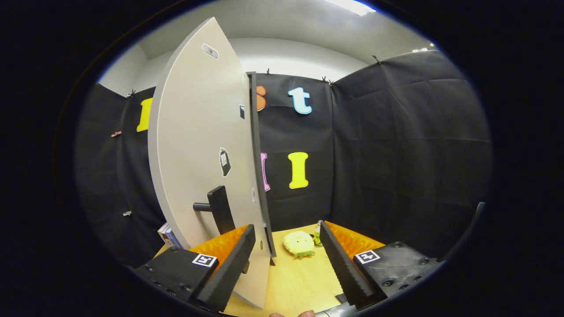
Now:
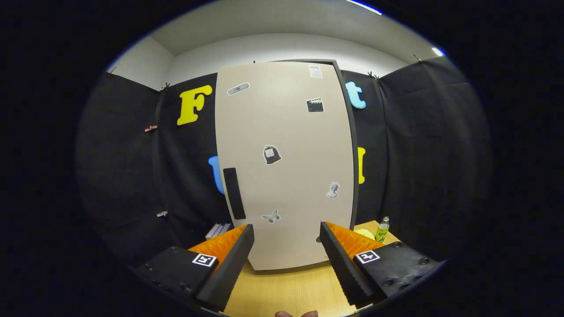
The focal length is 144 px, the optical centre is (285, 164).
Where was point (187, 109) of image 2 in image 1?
[145, 116]
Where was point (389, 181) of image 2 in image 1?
[336, 184]
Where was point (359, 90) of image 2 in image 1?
[307, 95]
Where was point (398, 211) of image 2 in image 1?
[347, 214]
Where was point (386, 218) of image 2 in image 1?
[320, 221]
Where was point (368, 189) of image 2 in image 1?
[313, 193]
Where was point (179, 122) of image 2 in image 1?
[138, 129]
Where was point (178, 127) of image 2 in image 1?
[137, 133]
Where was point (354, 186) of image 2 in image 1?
[259, 190]
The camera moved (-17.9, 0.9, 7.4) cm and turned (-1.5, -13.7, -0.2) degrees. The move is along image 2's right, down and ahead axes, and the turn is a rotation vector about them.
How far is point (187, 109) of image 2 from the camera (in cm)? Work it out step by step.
Match in image 1: (145, 116)
Lens distortion: too large to triangulate
Estimated depth ≈ 75.7 cm
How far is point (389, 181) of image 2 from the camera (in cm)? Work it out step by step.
Match in image 1: (336, 184)
Lens distortion: too large to triangulate
Estimated depth ≈ 103.1 cm
